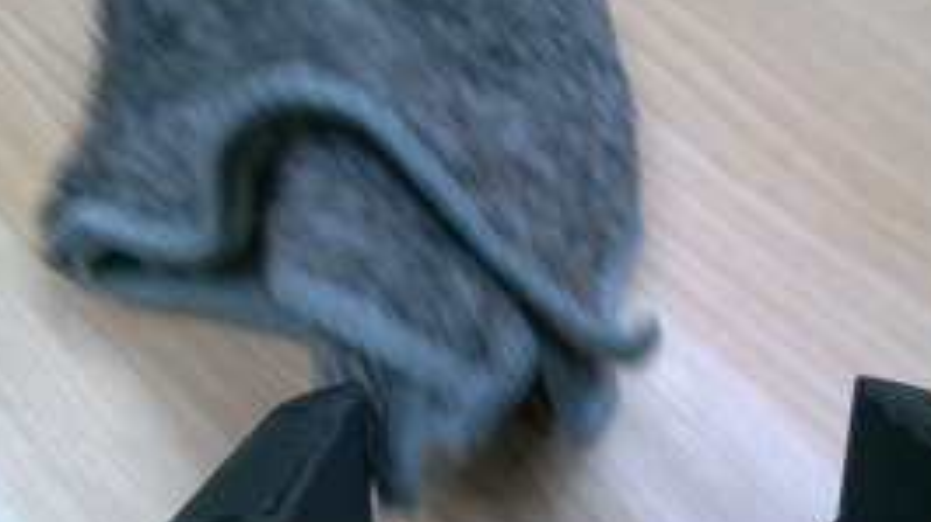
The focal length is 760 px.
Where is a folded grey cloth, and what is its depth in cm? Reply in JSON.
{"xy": [369, 183], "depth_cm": 12.3}
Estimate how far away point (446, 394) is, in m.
0.10
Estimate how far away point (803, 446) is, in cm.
15.8
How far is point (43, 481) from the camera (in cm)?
13.3
